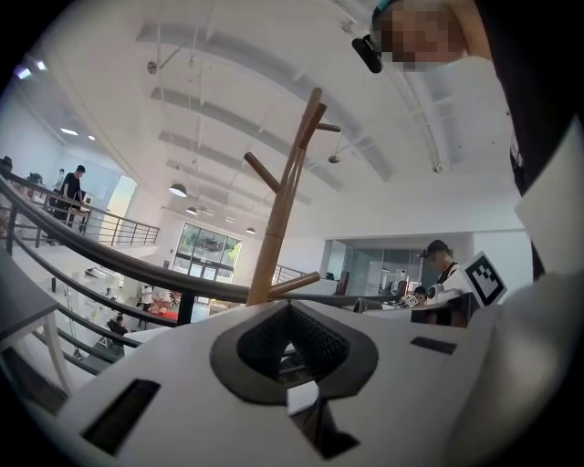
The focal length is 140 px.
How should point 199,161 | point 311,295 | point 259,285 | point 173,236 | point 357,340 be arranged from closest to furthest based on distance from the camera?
point 357,340 < point 259,285 < point 311,295 < point 199,161 < point 173,236

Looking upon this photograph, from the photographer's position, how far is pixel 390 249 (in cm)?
419.9

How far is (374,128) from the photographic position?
184.6 centimetres

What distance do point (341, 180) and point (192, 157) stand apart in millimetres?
4512

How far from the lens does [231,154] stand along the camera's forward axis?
136.12 inches

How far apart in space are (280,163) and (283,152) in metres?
0.47

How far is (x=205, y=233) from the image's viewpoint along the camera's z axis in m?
5.79

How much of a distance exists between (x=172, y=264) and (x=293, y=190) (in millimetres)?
7078

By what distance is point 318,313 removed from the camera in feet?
0.26

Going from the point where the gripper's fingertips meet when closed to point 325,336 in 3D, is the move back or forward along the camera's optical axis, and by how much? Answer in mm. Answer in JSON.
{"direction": "back", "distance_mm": 46}

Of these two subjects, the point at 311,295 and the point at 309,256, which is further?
the point at 309,256

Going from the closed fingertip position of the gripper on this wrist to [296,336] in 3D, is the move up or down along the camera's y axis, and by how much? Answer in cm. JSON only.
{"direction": "down", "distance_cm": 2.3}

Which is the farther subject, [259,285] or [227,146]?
[227,146]

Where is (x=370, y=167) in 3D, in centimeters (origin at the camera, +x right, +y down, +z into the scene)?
(180.0, -148.9, 270.1)

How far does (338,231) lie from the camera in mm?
3969

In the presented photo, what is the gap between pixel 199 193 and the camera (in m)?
4.96

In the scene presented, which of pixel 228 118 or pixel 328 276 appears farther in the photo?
pixel 328 276

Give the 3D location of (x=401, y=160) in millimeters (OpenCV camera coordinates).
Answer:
(2307, -1506, 2229)

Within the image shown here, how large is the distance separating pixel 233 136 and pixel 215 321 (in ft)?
12.96

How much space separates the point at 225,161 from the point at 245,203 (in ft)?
7.23

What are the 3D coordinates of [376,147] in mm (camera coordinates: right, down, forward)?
(1660, -1679, 2190)

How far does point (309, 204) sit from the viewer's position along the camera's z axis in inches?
199.42

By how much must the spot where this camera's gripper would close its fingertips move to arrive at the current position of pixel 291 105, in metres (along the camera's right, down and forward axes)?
(-0.007, -2.344, 1.835)

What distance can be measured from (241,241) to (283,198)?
6.42m

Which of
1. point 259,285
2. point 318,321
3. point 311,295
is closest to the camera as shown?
point 318,321

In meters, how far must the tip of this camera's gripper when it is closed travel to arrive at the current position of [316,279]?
0.12

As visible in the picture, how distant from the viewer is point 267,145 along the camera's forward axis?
9.498 feet
